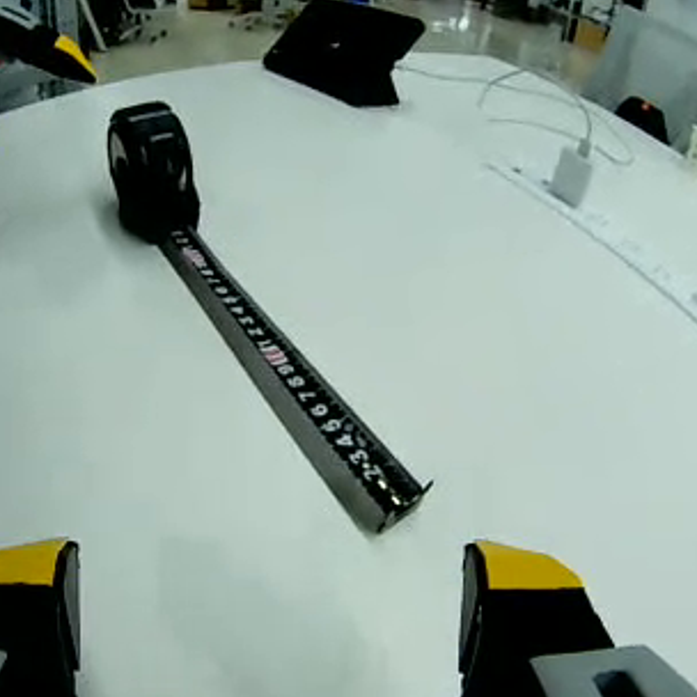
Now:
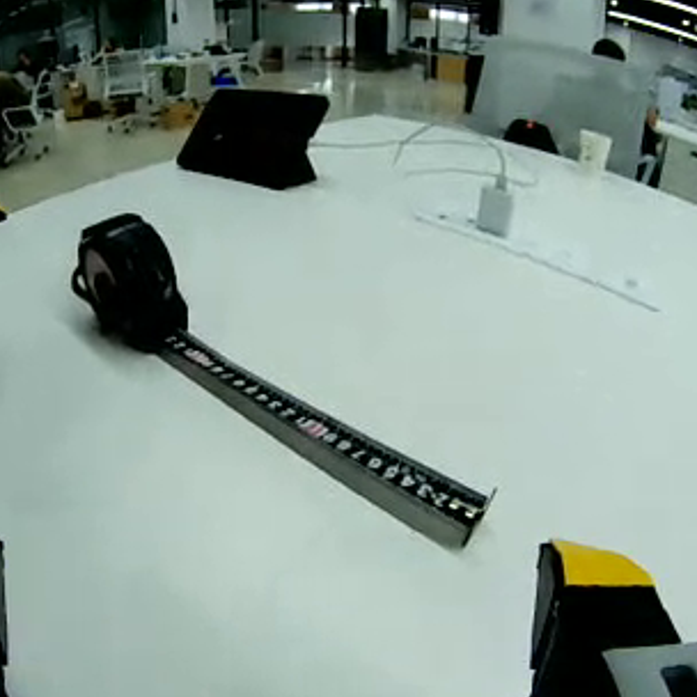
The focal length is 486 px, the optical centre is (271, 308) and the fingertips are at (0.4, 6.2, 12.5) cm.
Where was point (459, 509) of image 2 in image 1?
[386, 490]
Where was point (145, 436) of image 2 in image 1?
[122, 326]
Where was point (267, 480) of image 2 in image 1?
[210, 397]
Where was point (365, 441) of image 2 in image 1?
[320, 383]
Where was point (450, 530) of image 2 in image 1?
[371, 510]
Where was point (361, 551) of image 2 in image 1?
[280, 507]
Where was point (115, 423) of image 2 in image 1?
[101, 305]
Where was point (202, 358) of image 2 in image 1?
[198, 258]
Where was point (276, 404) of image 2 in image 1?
[248, 320]
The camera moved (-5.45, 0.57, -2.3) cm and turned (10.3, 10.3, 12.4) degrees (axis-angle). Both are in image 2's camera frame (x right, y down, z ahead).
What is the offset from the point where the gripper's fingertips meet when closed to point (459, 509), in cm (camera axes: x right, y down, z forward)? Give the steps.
In image 1: (386, 490)
Lens distortion: too large to triangulate
Estimated depth ≈ 20.1 cm
Right of the camera ≈ 8.8 cm
Down from the camera ≈ 9.3 cm
From the fingertips = (right, down, depth) - fingertips = (8.8, 9.3, 20.1) - (0.4, 6.2, 12.5) = (8.4, 3.1, 7.6) cm
Would the fingertips close on that exact spot? no
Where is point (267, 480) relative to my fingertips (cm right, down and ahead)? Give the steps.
In image 1: (210, 397)
Lens distortion: small
Without the rotation = (210, 397) rotated by (-10.3, -10.3, -12.4) degrees = (146, 519)
Disparity in x = 146 - 267 = -121 px
Pixels from centre = 146 - 271 = -125 px
Depth = (focal length · move right - pixels from centre · move ahead) / disparity = (486 · (-5.45) - (-125) · (-2.3)) / (-121) = (-2648.7 - 287.5) / (-121) = -2936.2 / (-121) = 24.3 cm
Right of the camera ≈ -0.2 cm
Down from the camera ≈ 9.0 cm
From the fingertips = (right, down, depth) - fingertips = (-0.2, 9.0, 24.3) - (0.4, 6.2, 12.5) = (-0.6, 2.8, 11.8) cm
Would the fingertips close on that exact spot? no
